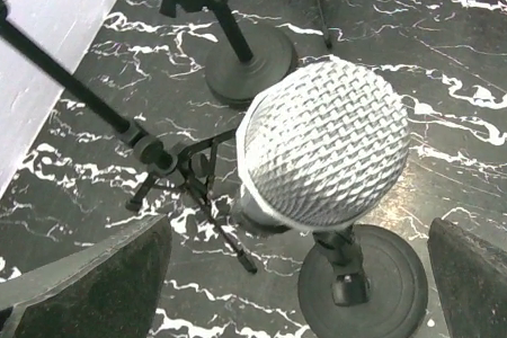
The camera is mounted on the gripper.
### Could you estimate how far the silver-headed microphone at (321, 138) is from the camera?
Close to 4.3in.

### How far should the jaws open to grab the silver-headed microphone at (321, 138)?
It measures about 1.9in.

